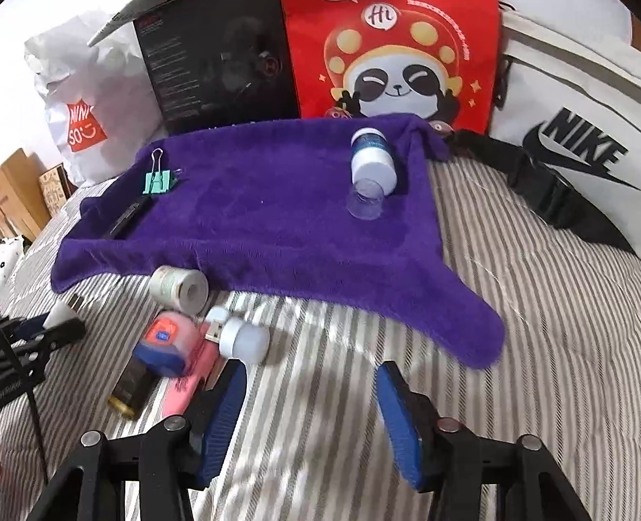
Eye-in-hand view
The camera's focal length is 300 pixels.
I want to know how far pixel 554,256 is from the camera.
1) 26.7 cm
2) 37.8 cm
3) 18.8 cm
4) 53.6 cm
3
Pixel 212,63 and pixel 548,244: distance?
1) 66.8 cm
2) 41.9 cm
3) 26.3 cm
2
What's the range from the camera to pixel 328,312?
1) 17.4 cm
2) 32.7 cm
1
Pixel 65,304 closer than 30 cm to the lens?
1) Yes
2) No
1
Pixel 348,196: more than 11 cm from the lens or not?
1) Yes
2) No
1
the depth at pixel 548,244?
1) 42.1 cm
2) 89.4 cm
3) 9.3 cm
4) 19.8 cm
4
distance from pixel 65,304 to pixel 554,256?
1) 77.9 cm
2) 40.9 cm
2
